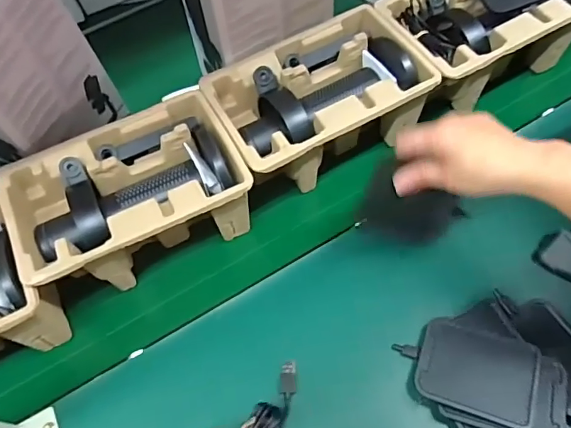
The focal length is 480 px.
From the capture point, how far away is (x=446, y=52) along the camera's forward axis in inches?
21.28

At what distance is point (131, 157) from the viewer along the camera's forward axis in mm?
514

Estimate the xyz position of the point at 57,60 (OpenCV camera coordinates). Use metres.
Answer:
(-0.244, -0.164, 0.511)

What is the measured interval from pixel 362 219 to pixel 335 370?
0.184m

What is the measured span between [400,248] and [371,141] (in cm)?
13.3

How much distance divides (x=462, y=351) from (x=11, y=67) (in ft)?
1.662

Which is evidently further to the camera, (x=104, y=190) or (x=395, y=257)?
(x=395, y=257)

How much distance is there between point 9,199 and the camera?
469 millimetres

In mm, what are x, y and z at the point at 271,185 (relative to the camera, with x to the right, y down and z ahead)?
(-17, -34, 575)

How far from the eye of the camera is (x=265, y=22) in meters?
0.527

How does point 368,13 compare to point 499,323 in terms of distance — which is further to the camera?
point 368,13

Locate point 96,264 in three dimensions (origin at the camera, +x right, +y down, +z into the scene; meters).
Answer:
(-0.177, 0.047, 0.448)

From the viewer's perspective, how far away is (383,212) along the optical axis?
1.866 feet

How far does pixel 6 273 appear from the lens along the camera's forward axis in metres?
0.428

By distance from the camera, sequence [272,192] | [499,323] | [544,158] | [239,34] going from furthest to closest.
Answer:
1. [272,192]
2. [239,34]
3. [499,323]
4. [544,158]

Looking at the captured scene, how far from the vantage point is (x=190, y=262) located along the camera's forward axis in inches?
22.00

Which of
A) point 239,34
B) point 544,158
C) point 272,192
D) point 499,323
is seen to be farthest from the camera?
point 272,192

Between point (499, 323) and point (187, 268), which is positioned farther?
point (187, 268)

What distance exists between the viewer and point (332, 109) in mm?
495

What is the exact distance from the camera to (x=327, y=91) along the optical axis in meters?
0.555

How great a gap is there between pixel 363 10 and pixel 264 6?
13.0 cm

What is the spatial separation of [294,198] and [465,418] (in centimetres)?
29.4

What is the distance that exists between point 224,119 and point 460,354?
32.5 centimetres
